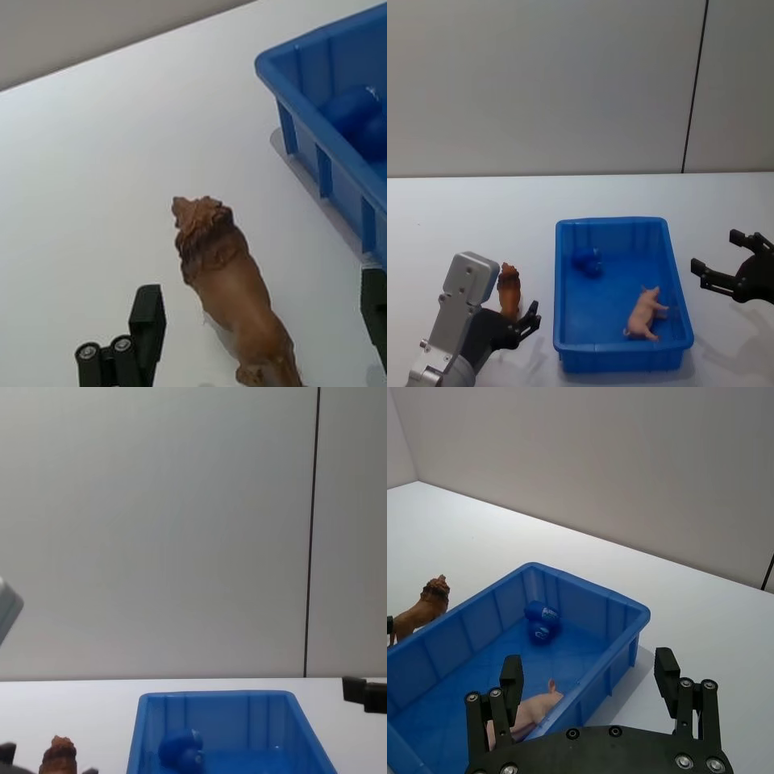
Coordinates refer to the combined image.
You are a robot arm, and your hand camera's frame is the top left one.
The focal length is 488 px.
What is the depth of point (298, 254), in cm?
27.2
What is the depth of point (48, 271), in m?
0.291
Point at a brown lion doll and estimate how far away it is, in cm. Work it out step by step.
Location: (229, 291)
Edges: (203, 309), (264, 281)
Apparent size = √((264 − 203)² + (309 − 281)²) = 67 px
True size ≈ 2.8 cm
Distance from the camera = focal length × true size ÷ apparent size = 488 × 2.8 ÷ 67 = 20.4 cm
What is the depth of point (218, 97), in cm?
39.7
